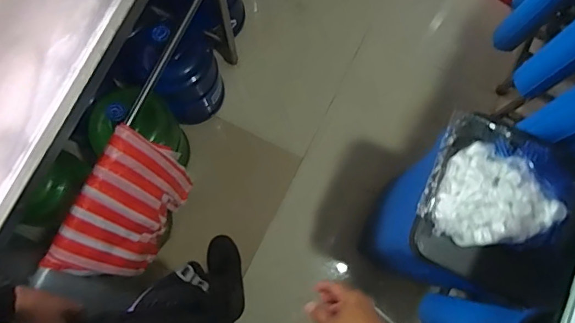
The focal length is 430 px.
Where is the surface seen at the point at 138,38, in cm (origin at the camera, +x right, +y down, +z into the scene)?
(-49.8, -41.0, 143.2)

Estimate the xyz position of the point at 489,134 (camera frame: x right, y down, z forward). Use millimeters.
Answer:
(398, -52, 845)

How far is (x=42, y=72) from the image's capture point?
0.83 meters

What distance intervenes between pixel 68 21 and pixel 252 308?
1108mm

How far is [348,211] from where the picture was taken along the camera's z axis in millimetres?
1630

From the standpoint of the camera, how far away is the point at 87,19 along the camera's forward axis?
833mm

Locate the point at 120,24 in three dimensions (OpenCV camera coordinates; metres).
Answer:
(-0.321, -0.263, 0.823)

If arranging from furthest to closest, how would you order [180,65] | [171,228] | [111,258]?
[171,228], [180,65], [111,258]

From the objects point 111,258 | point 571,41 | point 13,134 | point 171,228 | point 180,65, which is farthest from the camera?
point 171,228

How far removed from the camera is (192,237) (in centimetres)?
162.6

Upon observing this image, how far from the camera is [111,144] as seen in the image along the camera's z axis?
3.506 feet

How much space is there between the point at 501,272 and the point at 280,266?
2.834 ft

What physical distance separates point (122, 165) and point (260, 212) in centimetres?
67.4

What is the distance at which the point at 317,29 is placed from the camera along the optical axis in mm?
1846

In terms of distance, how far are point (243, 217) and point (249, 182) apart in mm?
144

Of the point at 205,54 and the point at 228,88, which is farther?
the point at 228,88

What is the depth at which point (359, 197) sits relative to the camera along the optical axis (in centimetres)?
163.5

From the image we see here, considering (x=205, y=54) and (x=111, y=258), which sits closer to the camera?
(x=111, y=258)

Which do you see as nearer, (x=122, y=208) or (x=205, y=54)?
(x=122, y=208)

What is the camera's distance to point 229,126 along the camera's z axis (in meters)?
1.73

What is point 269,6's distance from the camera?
1877 millimetres

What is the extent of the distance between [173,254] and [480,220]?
1.14 meters

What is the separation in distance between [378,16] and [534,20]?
71.1 centimetres
